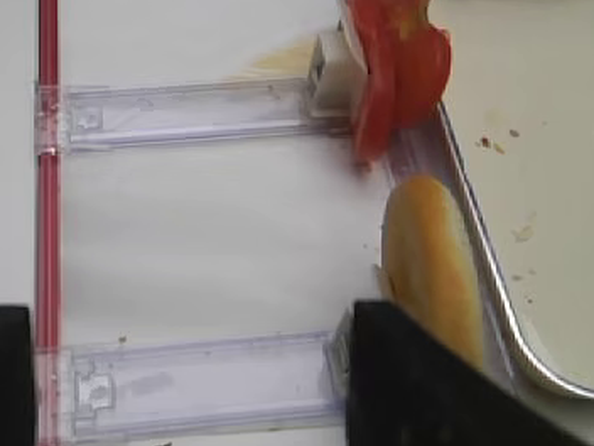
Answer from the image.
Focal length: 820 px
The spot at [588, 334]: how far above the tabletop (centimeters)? 0.0 cm
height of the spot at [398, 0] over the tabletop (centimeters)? 4.6 cm
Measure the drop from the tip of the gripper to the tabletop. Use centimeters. 20.9 cm
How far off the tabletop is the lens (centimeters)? 32.5 cm
